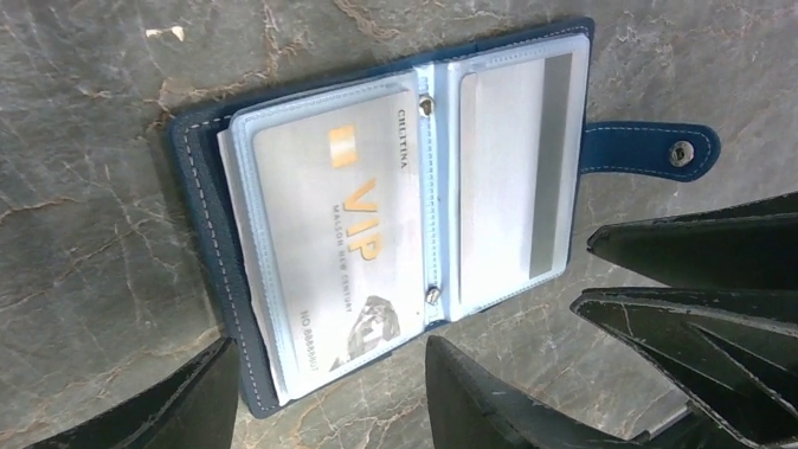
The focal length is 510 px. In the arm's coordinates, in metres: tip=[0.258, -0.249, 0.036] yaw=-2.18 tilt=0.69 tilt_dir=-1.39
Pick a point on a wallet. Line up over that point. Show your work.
Wallet: at (379, 180)
Spot straight below the gripper: (301, 324)
Gap right in the picture ≈ 0.026 m
Gap up in the picture ≈ 0.044 m
Picture right, in the arm's axes = (cos(yaw), sin(yaw)) = (cos(-2.18), sin(-2.18)) = (-0.572, -0.820)
Picture up, in the arm's axes = (-sin(yaw), cos(yaw)) = (0.820, -0.572)
Move = gap right · picture right + gap up · picture up = 0.026 · (-0.572, -0.820) + 0.044 · (0.820, -0.572) = (0.021, -0.046) m
New position = tip + move = (0.258, -0.249) + (0.021, -0.046) = (0.279, -0.295) m
Distance to move = √(0.021² + (-0.046)²) = 0.051 m
Already lined up (within 0.02 m)? 0.051 ≥ 0.02, so no
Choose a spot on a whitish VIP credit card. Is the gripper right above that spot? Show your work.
Whitish VIP credit card: at (338, 156)
Spot straight below the gripper: (301, 324)
Gap right in the picture ≈ 0.011 m
Gap up in the picture ≈ 0.052 m
Picture right, in the arm's axes = (cos(yaw), sin(yaw)) = (cos(-2.18), sin(-2.18)) = (-0.572, -0.820)
Picture up, in the arm's axes = (-sin(yaw), cos(yaw)) = (0.820, -0.572)
Move = gap right · picture right + gap up · picture up = 0.011 · (-0.572, -0.820) + 0.052 · (0.820, -0.572) = (0.036, -0.039) m
New position = tip + move = (0.258, -0.249) + (0.036, -0.039) = (0.294, -0.288) m
Distance to move = √(0.036² + (-0.039)²) = 0.053 m
Lined up (within 0.02 m)? 0.053 ≥ 0.02, so no
